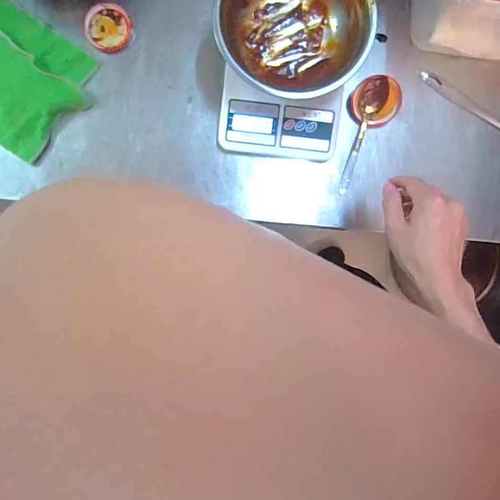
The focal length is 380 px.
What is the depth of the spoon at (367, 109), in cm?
51.7
